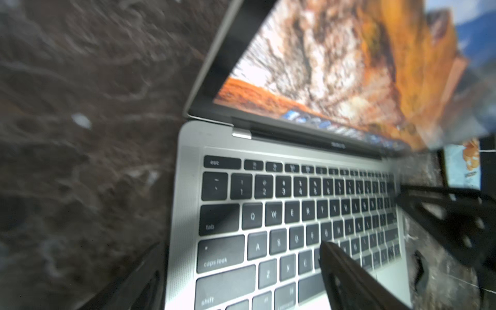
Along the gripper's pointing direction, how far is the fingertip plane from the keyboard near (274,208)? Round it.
3 centimetres
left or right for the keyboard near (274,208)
Right
